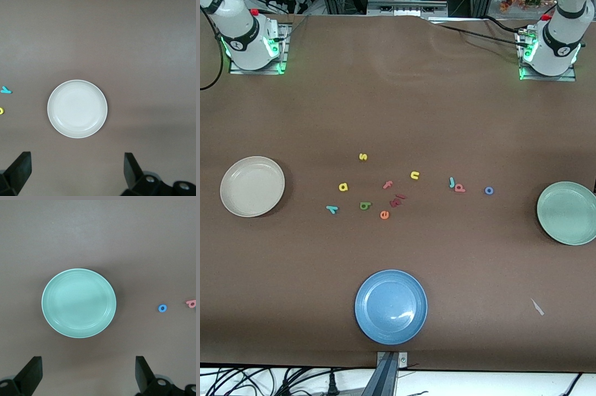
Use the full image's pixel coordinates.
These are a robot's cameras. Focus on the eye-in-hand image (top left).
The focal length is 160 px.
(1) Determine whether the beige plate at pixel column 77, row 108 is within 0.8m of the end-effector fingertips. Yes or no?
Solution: Yes.
